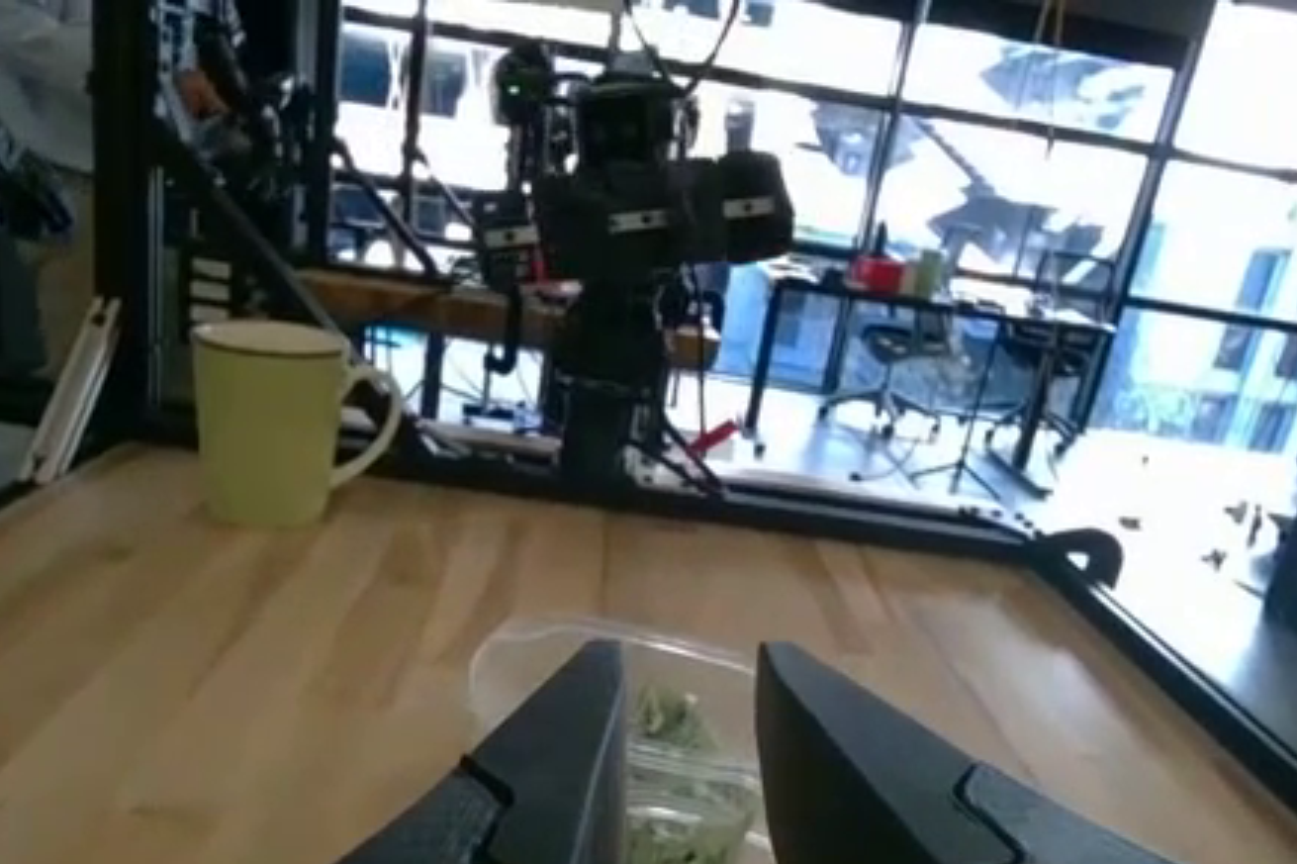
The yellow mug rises 11.5 cm from the tabletop.
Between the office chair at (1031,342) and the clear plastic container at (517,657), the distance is 439.3 cm.
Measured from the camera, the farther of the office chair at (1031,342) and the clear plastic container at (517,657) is the office chair.
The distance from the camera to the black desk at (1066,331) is 427.9 cm.
